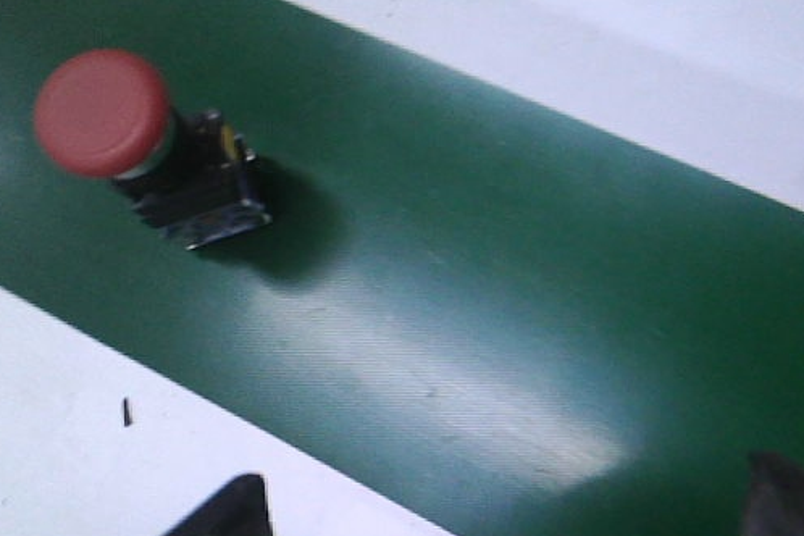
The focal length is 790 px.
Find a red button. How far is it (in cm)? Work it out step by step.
Location: (102, 105)
Edges: (54, 159), (149, 65)
Size in pixels = √((149 - 54)² + (159 - 65)²) = 134 px
True size ≈ 3.3 cm
Depth = focal length × true size / size in pixels = 790 × 3.3 / 134 = 19.5 cm
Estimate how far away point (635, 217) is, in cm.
27.2
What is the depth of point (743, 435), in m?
0.253
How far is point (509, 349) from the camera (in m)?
0.267
